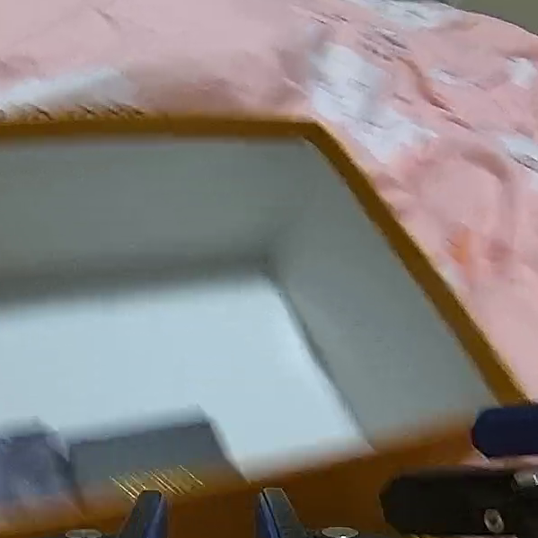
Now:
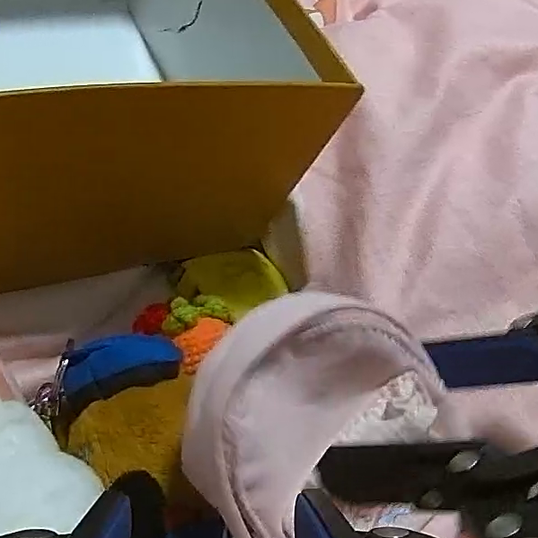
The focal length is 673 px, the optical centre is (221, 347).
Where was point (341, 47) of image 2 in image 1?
[489, 317]
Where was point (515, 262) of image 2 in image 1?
out of view
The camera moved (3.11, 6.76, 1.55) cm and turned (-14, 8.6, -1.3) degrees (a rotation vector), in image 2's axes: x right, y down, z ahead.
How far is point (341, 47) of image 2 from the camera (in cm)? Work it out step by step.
In image 1: (489, 317)
Lens distortion: too large to triangulate
Depth ≈ 35.7 cm
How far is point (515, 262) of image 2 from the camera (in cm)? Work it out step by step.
In image 1: out of view, so can't triangulate
Depth ≈ 29.6 cm
